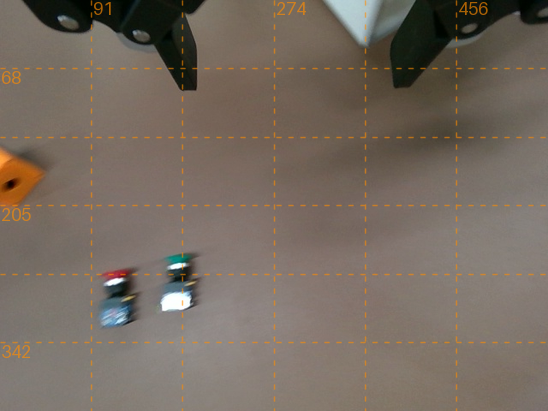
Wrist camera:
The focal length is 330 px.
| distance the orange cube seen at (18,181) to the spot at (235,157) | 34.4 cm. |
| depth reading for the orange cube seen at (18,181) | 51.8 cm. |
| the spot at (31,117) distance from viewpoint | 58.0 cm. |
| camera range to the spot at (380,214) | 50.8 cm. |
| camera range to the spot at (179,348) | 48.0 cm. |
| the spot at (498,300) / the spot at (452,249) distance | 9.2 cm. |
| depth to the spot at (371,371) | 45.9 cm. |
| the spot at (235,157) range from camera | 54.2 cm. |
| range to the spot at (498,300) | 47.0 cm. |
